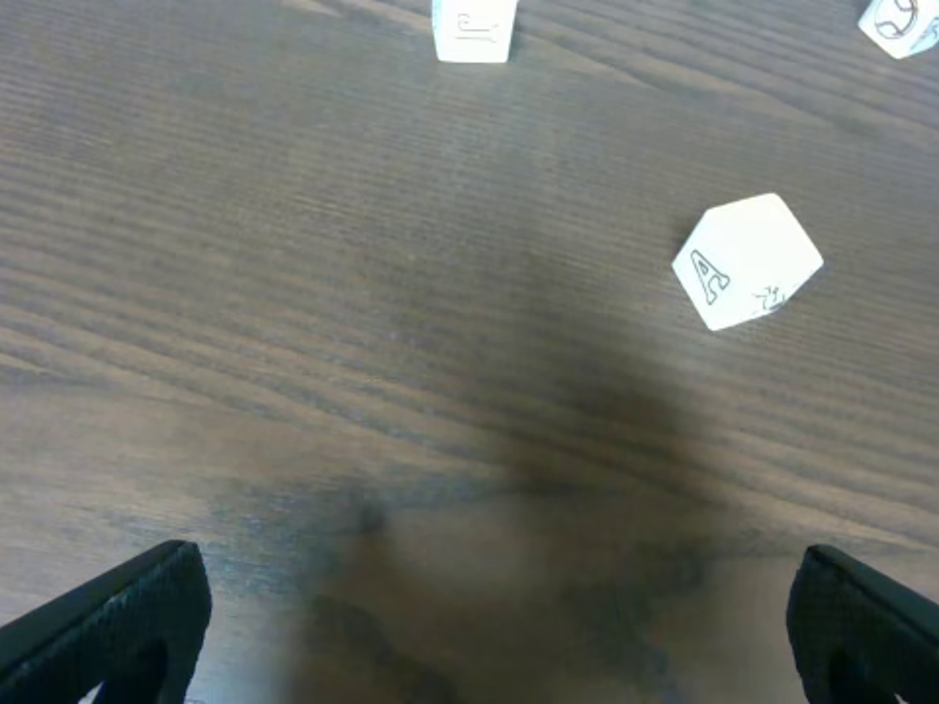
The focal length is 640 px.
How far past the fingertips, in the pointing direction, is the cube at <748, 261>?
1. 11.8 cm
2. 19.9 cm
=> 1.
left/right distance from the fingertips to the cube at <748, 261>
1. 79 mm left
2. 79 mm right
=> 2.
